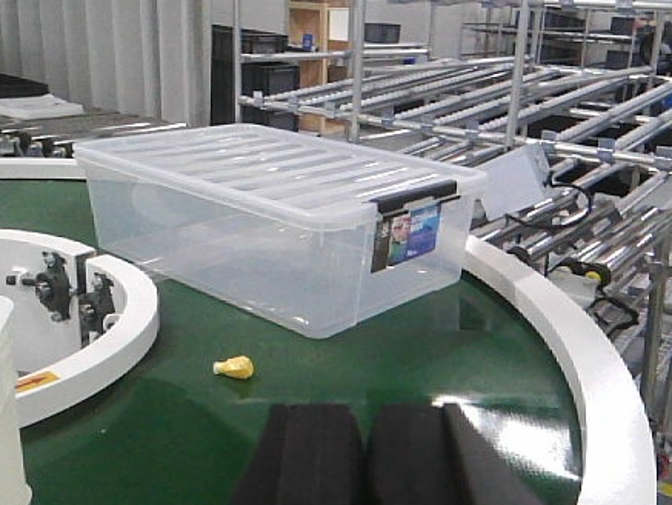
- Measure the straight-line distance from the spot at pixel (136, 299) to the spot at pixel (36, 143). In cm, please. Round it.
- 154 centimetres
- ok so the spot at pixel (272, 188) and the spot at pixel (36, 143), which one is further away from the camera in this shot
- the spot at pixel (36, 143)
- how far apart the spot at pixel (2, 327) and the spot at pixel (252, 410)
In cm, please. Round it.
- 38 centimetres
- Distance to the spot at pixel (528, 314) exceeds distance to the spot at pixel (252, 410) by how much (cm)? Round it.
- 24 centimetres
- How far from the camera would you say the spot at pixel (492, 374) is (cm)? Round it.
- 89 centimetres
